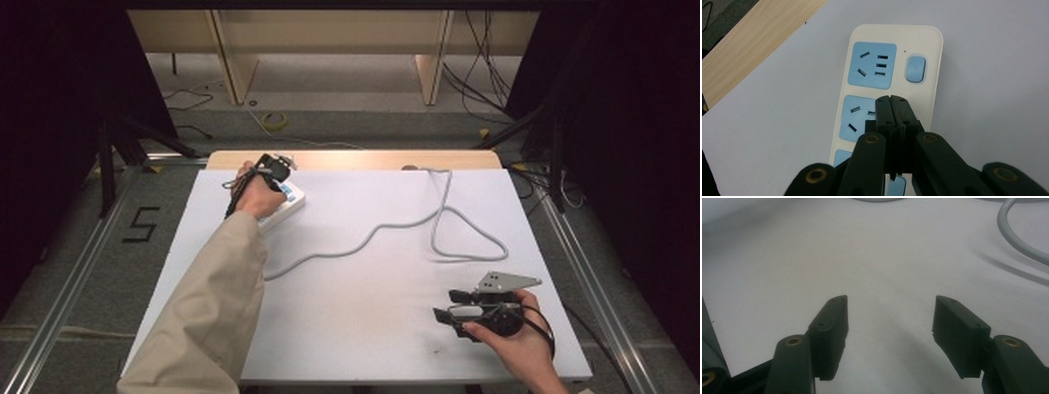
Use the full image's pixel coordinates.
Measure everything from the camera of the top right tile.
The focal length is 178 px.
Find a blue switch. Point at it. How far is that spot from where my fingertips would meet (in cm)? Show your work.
Where the fingertips would meet: at (891, 108), depth: about 11.2 cm
Blue switch: at (915, 69), depth: about 12.4 cm
Ahead = object depth - fingertip depth = 12.4 - 11.2 = 1.2 cm
Right of the fingertips: about 1.8 cm
Down from the fingertips: about -2.7 cm
Distance = sqrt(ahead^2 + right^2 + down^2) = sqrt(1.2^2 + 1.8^2 + (-2.7)^2) = 3.5 cm
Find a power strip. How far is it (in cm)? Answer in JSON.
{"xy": [933, 94], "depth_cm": 12.0}
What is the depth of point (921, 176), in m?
0.069
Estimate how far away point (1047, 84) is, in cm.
12.6
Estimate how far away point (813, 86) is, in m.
0.182
